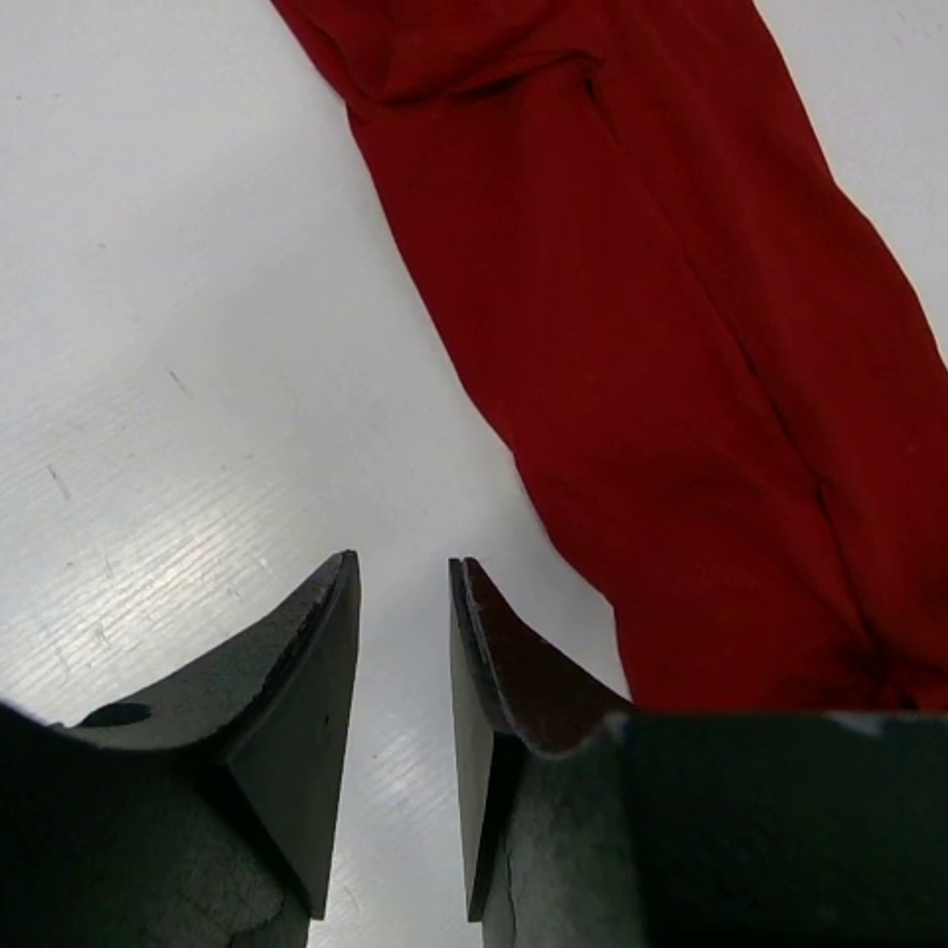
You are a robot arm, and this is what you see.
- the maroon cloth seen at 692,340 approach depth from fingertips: 0.19 m
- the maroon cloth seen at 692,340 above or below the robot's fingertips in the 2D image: above
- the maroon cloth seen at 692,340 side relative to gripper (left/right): right
